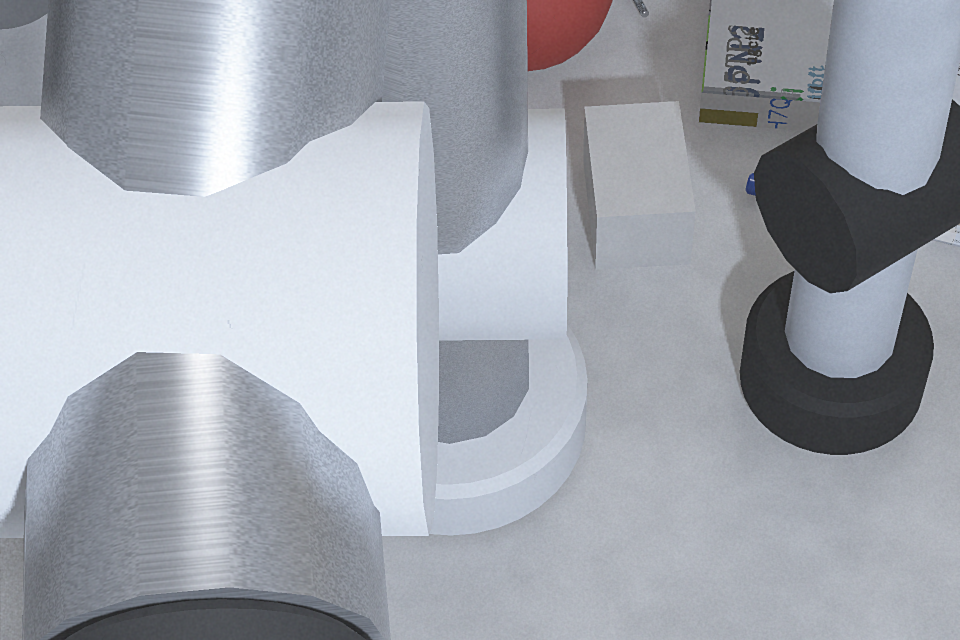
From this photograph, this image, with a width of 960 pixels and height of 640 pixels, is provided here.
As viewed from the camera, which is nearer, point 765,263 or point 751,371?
point 751,371

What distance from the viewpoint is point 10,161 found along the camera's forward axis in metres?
0.35

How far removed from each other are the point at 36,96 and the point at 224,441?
0.25m

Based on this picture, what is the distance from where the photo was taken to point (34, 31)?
1.771ft

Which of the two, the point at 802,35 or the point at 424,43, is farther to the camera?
the point at 802,35

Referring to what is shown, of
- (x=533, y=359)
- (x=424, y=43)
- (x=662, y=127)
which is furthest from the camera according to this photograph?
(x=662, y=127)

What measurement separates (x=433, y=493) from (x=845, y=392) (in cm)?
41.1

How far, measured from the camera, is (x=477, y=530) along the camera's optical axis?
775mm

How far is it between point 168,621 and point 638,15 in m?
0.66

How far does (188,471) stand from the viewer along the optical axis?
328 millimetres

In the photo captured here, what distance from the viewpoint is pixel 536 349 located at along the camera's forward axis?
0.79 metres

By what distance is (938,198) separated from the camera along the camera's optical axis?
69.5 centimetres

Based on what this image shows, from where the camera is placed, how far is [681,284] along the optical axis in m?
0.85

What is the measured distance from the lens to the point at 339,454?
1.132 feet

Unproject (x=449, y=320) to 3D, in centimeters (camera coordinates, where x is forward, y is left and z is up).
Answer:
(68.3, 1.0, 0.0)

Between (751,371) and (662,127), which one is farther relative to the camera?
(662,127)

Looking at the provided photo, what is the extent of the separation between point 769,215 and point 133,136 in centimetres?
41.3

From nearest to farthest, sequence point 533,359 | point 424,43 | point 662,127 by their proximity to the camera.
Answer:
point 424,43, point 533,359, point 662,127

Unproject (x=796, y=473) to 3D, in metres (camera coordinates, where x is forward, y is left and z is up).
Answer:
(0.793, -0.124, -0.060)

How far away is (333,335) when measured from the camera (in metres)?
0.34

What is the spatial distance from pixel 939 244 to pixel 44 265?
582 mm

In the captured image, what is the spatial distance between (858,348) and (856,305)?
28 millimetres

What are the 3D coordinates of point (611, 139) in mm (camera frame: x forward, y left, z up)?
(849, -55, 76)
